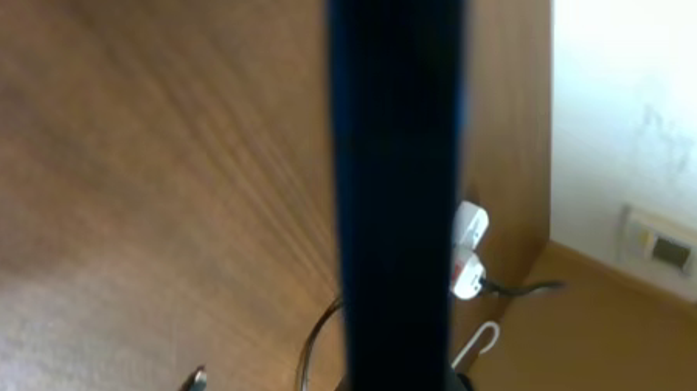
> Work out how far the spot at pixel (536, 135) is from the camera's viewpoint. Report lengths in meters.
Approx. 0.702 m.
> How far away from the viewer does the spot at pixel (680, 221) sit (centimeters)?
Approx. 70.5 cm.
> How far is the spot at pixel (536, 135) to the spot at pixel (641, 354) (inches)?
Approx. 18.1 in.
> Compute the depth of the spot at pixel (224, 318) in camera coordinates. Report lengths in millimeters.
Approx. 361 mm.
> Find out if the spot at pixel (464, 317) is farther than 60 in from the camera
No.
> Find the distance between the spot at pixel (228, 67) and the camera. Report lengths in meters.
Approx. 0.287 m.
